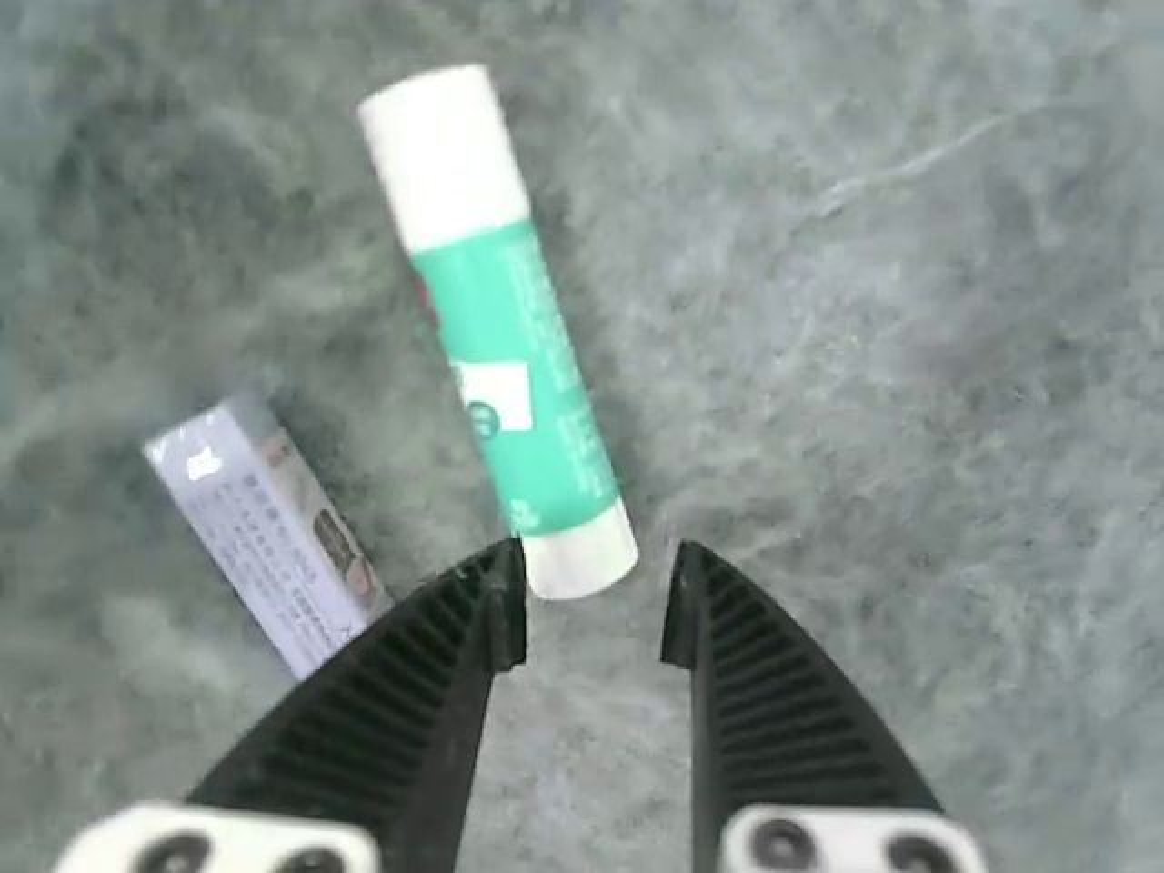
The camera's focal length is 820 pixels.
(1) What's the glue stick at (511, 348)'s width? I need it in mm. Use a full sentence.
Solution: In reality, the glue stick at (511, 348) is 19 mm wide.
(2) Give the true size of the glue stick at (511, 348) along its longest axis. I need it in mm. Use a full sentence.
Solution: Judging from the image, the glue stick at (511, 348) is about 85 mm long.
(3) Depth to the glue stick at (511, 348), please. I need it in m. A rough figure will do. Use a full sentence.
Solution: The glue stick at (511, 348) has a depth from the camera of 0.13 m.
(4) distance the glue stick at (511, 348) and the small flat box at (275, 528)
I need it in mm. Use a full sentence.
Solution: From the glue stick at (511, 348) to the small flat box at (275, 528) it is 48 mm.
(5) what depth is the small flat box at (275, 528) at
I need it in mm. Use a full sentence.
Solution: The z-distance from the camera to the small flat box at (275, 528) is 132 mm.
